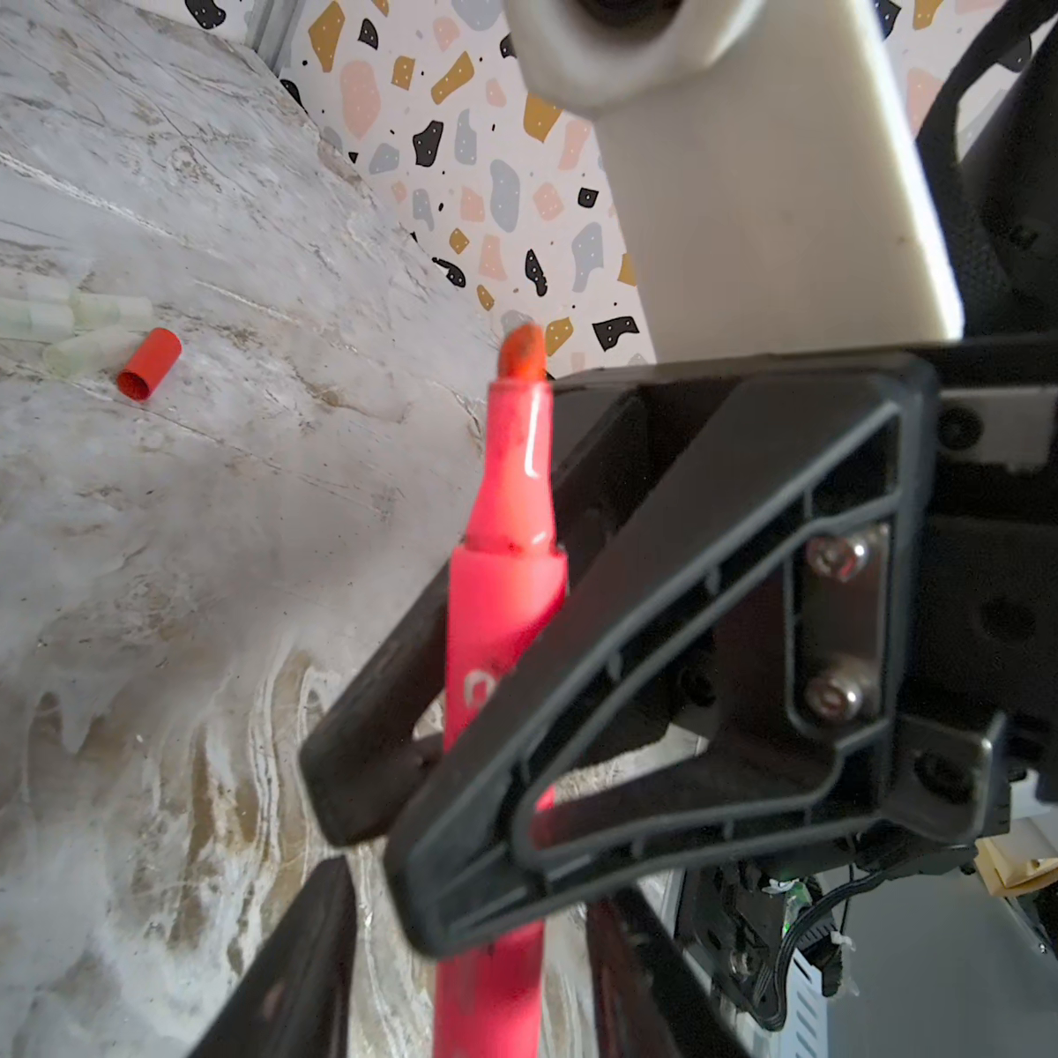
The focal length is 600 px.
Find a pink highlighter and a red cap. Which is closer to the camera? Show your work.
Pink highlighter: pixel (506, 563), depth ~ 7.9 cm
Red cap: pixel (160, 350), depth ~ 28.9 cm
Compare the depths: 7.9 < 28.9
Closer to the camera: pink highlighter
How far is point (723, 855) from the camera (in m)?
0.09
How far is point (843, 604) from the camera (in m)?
0.09
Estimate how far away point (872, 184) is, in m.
0.08
